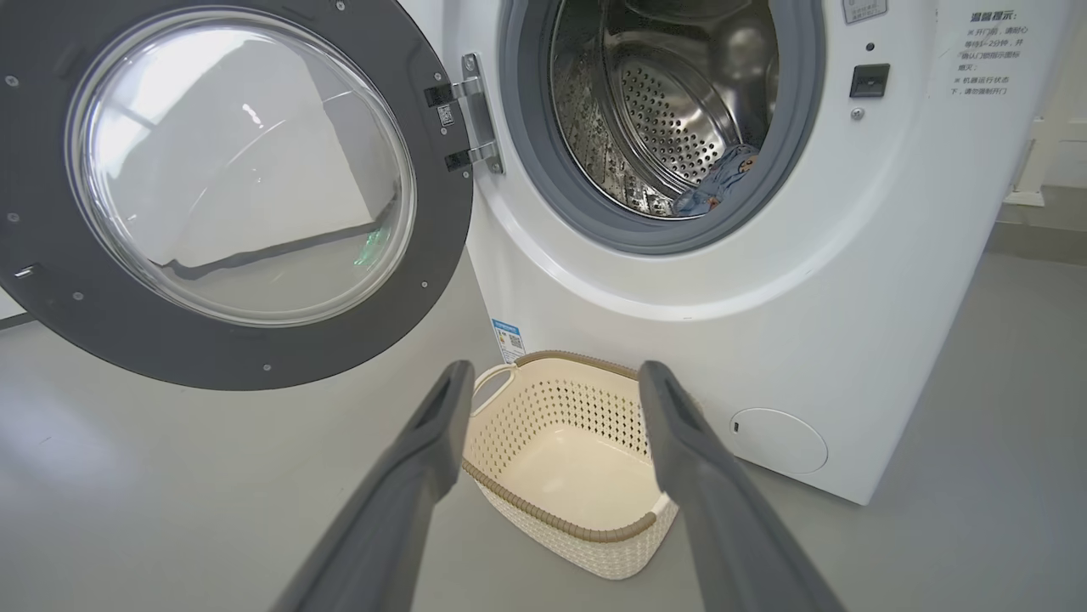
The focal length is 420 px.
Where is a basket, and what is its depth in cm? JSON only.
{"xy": [556, 464], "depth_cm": 60.5}
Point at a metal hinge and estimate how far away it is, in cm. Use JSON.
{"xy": [470, 90], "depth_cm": 47.4}
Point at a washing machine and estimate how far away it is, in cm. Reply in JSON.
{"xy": [269, 151], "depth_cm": 37.8}
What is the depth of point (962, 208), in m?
0.27
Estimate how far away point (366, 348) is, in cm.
50.2
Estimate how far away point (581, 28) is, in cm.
60.5
